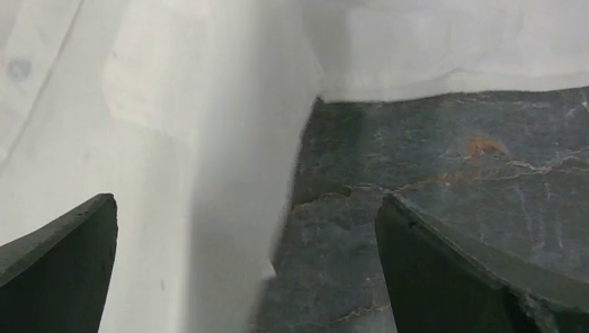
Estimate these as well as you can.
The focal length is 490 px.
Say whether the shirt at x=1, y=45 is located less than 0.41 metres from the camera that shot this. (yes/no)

yes

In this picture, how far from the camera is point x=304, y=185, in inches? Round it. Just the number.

10

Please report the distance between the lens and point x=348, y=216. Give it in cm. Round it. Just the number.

25

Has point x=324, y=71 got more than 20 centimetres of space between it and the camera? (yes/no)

yes

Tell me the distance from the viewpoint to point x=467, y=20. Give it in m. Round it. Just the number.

0.26

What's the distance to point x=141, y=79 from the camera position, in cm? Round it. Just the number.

26

